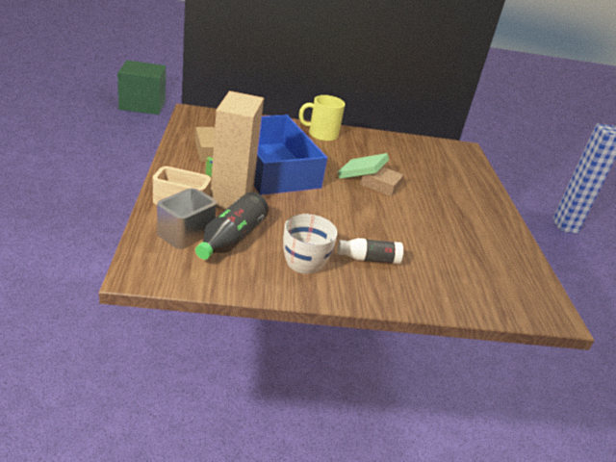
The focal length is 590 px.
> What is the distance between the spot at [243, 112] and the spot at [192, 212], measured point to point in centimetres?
22.9 cm
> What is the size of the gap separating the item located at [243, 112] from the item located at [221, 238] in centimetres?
0.7 cm
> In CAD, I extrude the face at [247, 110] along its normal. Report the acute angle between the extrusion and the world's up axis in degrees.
0 degrees
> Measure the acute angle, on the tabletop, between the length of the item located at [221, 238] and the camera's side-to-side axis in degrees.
65 degrees
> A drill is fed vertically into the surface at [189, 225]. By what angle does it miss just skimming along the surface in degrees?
0 degrees
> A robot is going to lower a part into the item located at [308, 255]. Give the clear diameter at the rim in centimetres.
10.0 cm
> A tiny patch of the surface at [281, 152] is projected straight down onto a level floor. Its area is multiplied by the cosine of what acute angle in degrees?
0 degrees
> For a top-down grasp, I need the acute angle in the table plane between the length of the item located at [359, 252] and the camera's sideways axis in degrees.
2 degrees
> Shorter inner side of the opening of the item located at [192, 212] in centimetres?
6.3 cm
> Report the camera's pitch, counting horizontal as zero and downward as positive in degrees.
34 degrees
